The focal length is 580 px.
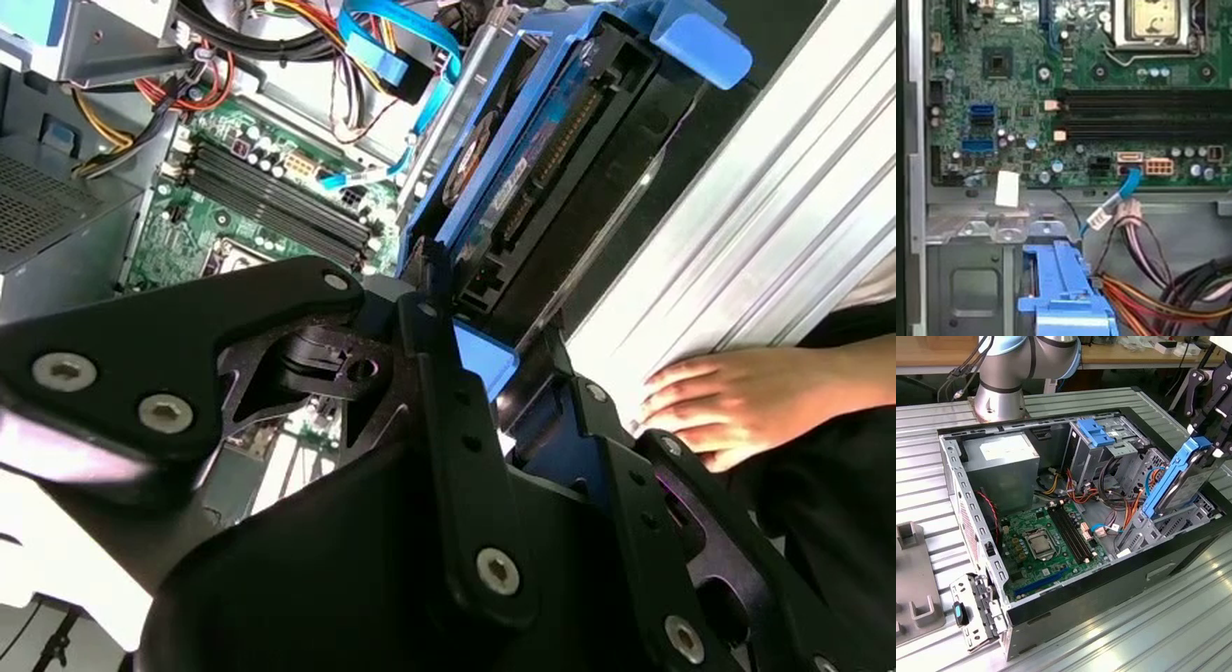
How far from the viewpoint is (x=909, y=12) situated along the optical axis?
25.5 cm

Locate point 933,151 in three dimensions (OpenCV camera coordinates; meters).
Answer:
(-0.091, -0.012, 0.402)

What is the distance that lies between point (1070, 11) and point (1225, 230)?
0.633ft

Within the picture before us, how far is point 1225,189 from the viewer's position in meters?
0.43

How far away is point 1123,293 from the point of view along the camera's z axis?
1.203 feet

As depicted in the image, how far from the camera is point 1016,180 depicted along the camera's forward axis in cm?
36.0

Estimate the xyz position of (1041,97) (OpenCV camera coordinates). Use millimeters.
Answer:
(-16, -49, 410)

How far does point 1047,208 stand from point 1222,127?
13.5 centimetres

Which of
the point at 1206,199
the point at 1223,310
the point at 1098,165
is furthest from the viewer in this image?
the point at 1206,199

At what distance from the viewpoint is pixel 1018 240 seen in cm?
26.8

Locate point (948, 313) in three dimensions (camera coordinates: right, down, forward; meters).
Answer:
(-0.085, 0.106, 0.419)

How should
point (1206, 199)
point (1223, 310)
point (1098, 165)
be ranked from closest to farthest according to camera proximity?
point (1223, 310), point (1098, 165), point (1206, 199)

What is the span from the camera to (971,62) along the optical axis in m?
0.41

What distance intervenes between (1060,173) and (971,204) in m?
0.07

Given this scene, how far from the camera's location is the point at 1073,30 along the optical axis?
1.348ft

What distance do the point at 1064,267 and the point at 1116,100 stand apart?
23.1 cm

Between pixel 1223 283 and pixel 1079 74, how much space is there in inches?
6.95

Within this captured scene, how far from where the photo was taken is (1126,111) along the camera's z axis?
1.339 feet

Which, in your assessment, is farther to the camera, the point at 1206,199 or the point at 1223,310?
the point at 1206,199

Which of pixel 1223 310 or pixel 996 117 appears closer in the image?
pixel 1223 310

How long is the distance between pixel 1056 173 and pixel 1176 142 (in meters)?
0.09

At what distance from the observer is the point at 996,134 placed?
40.7 cm
